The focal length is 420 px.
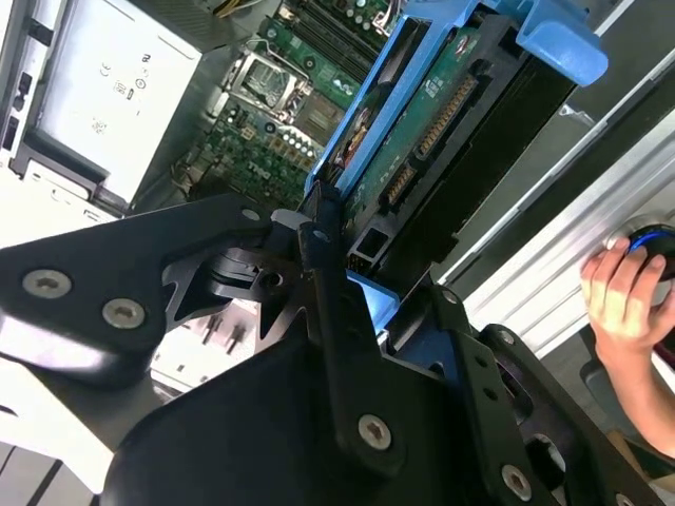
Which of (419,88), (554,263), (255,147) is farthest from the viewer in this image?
(554,263)

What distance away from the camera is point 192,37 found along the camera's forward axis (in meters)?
0.275

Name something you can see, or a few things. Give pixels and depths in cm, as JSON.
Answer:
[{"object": "disk", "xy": [443, 115], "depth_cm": 10.9}]

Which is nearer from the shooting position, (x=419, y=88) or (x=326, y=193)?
(x=419, y=88)

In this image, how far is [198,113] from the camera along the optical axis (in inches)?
14.80

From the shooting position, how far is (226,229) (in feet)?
0.331

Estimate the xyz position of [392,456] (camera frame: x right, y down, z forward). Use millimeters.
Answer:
(9, 31, 62)

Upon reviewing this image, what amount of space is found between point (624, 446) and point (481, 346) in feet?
8.059

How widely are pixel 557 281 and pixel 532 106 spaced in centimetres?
49.6

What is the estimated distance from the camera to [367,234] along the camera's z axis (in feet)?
0.409

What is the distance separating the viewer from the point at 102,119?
288 millimetres

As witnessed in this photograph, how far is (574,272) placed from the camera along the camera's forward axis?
0.524 m

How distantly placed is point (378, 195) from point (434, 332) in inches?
1.63

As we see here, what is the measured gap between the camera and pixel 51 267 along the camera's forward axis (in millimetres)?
68

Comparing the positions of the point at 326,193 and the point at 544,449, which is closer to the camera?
the point at 544,449

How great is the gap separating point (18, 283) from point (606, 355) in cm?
65.5

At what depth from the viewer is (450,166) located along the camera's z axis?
0.112 m

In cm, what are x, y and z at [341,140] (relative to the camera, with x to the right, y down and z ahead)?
(0.2, -4.8, 18.4)
